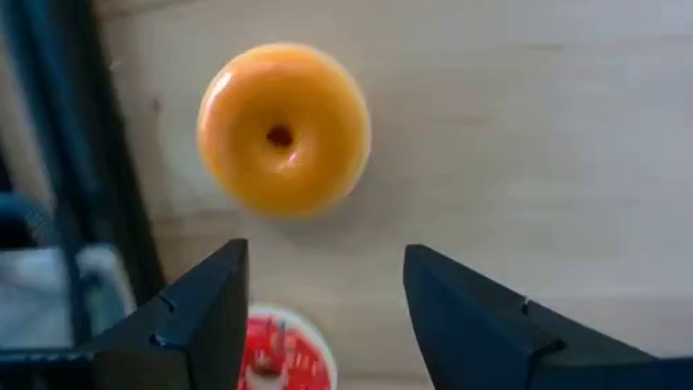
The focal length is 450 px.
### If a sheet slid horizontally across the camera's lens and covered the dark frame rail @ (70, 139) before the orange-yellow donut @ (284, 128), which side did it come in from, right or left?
Left

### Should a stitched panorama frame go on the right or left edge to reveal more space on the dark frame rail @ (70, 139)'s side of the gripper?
Left

